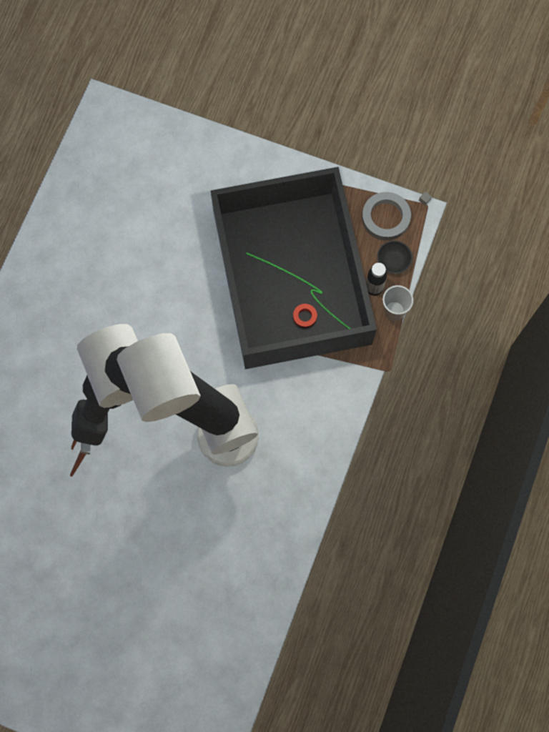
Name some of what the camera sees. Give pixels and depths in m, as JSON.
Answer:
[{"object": "bottle", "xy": [376, 279], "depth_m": 2.544}]

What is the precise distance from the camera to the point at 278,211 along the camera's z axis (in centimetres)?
268.9

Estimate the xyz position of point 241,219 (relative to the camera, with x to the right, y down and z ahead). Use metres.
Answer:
(-0.078, -0.350, 2.684)

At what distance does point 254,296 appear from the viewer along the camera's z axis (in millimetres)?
2633

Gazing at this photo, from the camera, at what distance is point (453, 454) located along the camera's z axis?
3403 millimetres

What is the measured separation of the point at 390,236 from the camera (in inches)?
104.31

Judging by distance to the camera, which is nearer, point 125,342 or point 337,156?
point 125,342

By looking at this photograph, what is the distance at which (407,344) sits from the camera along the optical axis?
349.4 centimetres

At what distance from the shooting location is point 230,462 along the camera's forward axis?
2501mm

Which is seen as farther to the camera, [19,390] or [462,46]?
[462,46]

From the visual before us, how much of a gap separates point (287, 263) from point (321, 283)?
3.67 inches

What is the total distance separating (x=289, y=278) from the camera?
2.645 metres

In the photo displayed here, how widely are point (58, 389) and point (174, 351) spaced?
2.594 feet

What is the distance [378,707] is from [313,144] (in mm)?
1764

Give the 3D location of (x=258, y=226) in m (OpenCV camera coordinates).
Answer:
(-0.038, -0.331, 2.679)

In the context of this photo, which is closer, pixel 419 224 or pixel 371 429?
pixel 419 224

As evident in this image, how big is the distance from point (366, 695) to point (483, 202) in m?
1.573

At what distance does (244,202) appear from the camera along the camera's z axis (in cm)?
264.9
